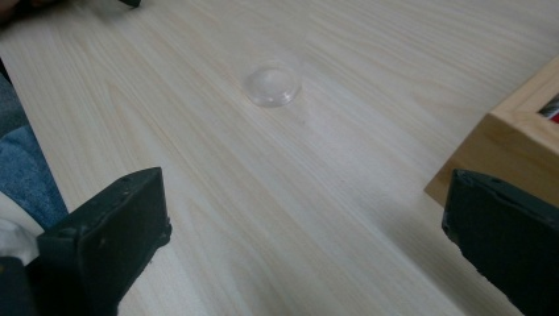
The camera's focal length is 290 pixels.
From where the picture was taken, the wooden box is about 114 mm away.
